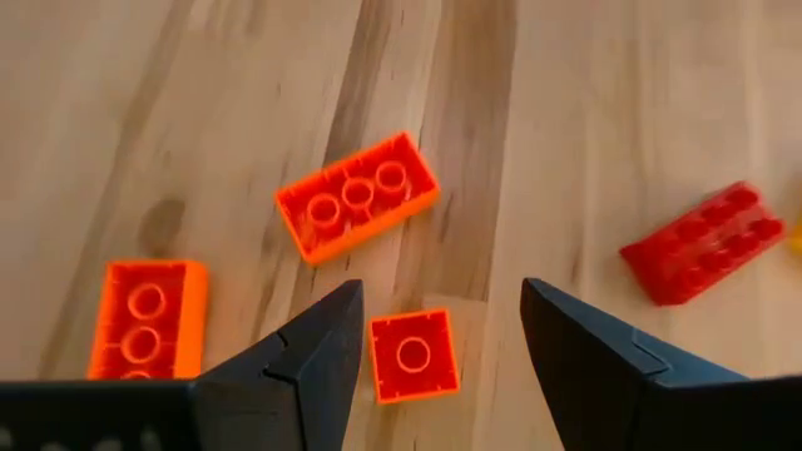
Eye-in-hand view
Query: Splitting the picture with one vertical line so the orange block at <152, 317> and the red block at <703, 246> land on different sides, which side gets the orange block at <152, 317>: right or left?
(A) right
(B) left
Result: B
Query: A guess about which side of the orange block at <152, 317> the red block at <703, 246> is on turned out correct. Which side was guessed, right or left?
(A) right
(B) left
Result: A
